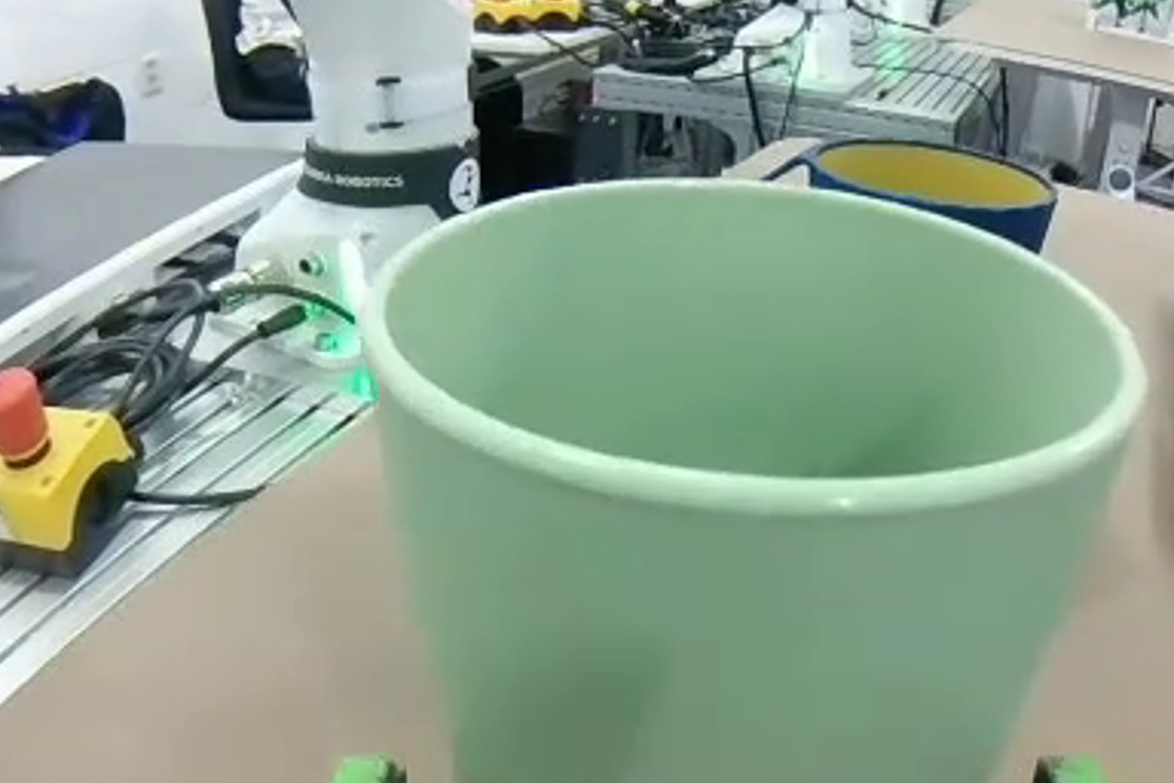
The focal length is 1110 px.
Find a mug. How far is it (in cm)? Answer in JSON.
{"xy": [704, 619], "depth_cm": 9.2}
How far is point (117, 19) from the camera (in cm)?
242.3
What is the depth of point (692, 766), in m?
0.104
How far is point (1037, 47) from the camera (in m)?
1.456
